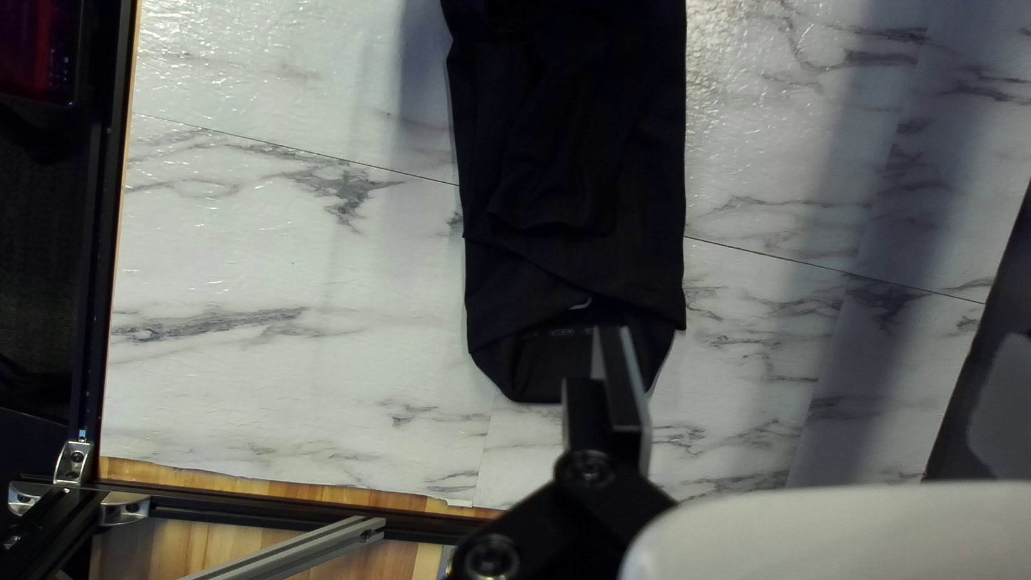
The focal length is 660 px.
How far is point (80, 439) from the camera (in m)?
0.53
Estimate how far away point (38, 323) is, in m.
1.22
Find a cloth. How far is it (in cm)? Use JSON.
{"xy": [565, 66], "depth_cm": 47.9}
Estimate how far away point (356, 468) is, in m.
0.57
